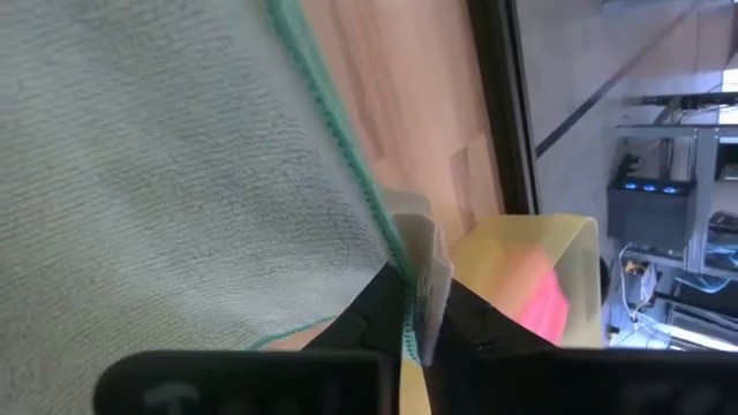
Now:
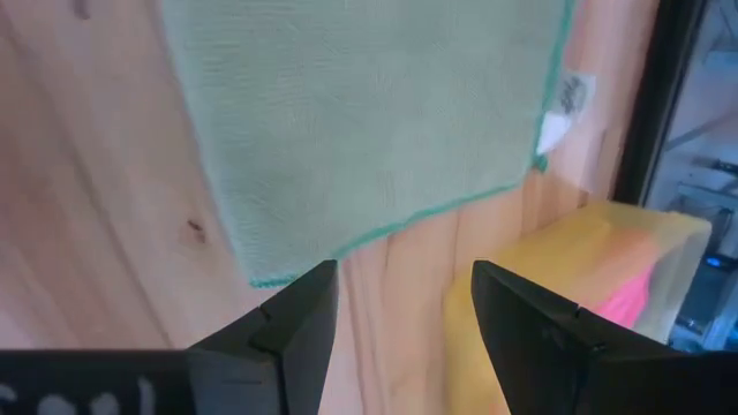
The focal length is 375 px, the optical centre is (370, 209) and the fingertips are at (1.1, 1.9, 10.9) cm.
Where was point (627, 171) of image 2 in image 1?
[507, 176]
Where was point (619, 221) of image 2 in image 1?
[506, 239]
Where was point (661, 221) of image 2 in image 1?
[546, 227]
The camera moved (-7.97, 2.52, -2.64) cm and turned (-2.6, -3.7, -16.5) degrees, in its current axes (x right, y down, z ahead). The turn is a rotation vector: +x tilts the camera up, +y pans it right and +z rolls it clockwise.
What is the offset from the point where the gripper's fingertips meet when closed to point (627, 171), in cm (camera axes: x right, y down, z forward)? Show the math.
In image 1: (507, 176)
Lens distortion: small
Corrected for the turn = (507, 176) rotated by (2.6, 3.7, 16.5) degrees = (542, 203)
Parallax in x = 542 - 627 = -85 px
Pixels from centre = 542 - 370 = 172 px
Depth = (focal length × move right - pixels from centre × move ahead) / parallax = (375 × (-7.97) - 172 × (-2.64)) / (-85) = (-2988.75 - (-454.08)) / (-85) = -2534.67 / (-85) = 29.8 cm
Right of the camera ≈ 20.7 cm
Down from the camera ≈ -3.1 cm
From the fingertips = (right, down, depth) - fingertips = (20.7, -3.1, 29.8) - (1.1, 1.9, 10.9) = (19.6, -5.0, 18.9) cm
Between the fingers? no
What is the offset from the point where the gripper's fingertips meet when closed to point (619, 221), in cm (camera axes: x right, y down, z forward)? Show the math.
In image 1: (506, 239)
Lens distortion: small
Corrected for the turn = (506, 239) rotated by (2.6, 3.7, 16.5) degrees = (521, 264)
Parallax in x = 521 - 619 = -98 px
Pixels from centre = 521 - 370 = 151 px
Depth = (focal length × move right - pixels from centre × move ahead) / parallax = (375 × (-7.97) - 151 × (-2.64)) / (-98) = (-2988.75 - (-398.64)) / (-98) = -2590.11 / (-98) = 26.4 cm
Right of the camera ≈ 17.7 cm
Down from the camera ≈ 0.9 cm
From the fingertips = (right, down, depth) - fingertips = (17.7, 0.9, 26.4) - (1.1, 1.9, 10.9) = (16.6, -1.0, 15.5) cm
Between the fingers? no
